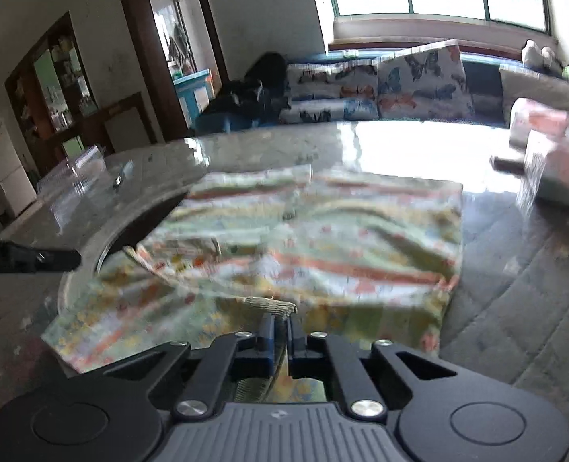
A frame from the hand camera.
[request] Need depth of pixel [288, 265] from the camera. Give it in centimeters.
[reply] 23.5 cm
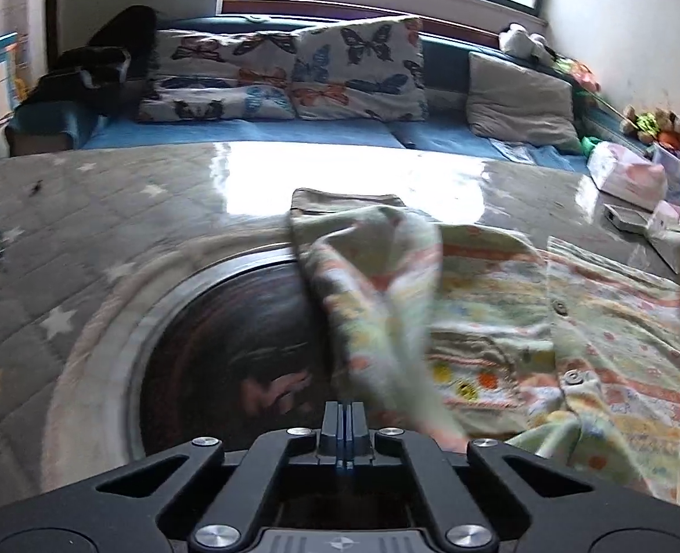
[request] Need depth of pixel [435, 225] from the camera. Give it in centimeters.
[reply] 30.3 cm
